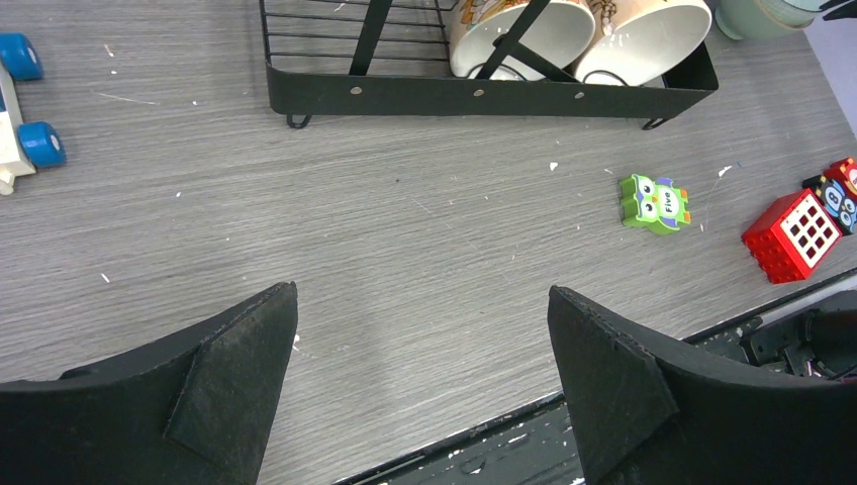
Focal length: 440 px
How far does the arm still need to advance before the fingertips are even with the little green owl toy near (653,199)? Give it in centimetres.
Approx. 22.2 centimetres
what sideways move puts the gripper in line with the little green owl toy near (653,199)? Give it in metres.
0.220 metres to the right
